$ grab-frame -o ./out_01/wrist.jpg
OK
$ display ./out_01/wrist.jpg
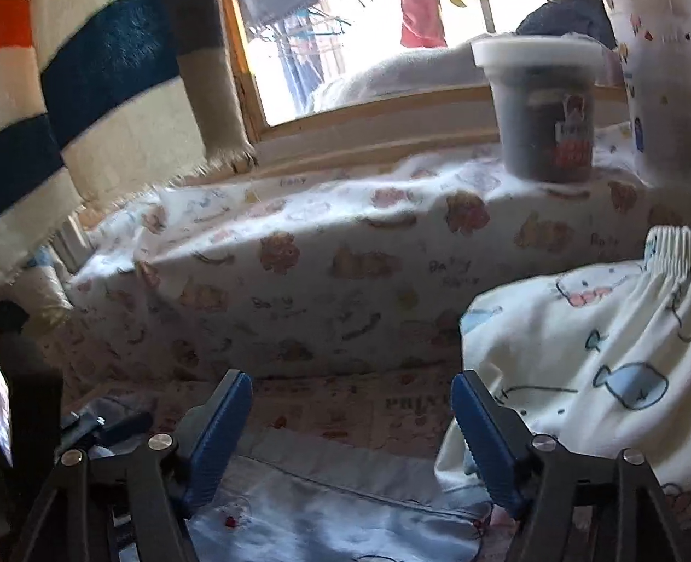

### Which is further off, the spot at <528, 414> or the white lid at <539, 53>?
the white lid at <539, 53>

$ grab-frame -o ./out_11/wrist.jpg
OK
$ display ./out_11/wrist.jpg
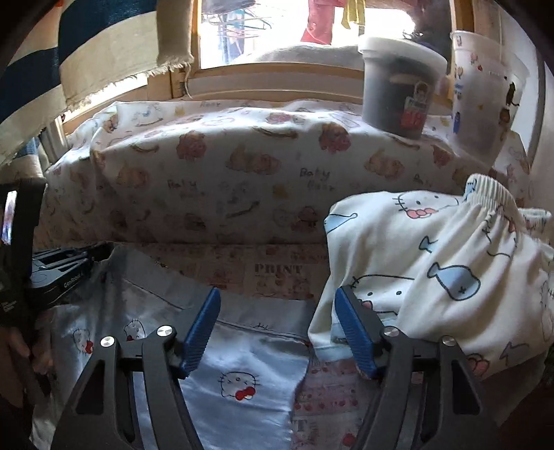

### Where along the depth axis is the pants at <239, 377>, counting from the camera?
0.150m

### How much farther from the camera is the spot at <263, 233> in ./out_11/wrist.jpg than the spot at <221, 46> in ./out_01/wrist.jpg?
0.124m

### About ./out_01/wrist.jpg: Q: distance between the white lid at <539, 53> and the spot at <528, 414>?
0.217m

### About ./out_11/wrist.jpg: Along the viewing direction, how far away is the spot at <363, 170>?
0.192m

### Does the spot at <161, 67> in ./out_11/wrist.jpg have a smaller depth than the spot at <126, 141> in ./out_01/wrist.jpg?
yes

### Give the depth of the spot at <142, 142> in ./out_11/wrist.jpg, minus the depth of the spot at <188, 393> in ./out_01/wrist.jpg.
-0.144m

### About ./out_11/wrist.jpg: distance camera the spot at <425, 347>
0.060m

